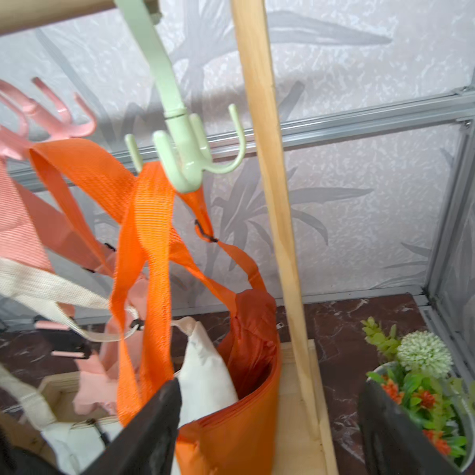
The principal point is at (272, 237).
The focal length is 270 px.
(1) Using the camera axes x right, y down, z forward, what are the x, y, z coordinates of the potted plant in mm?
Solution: (175, 153, 317)
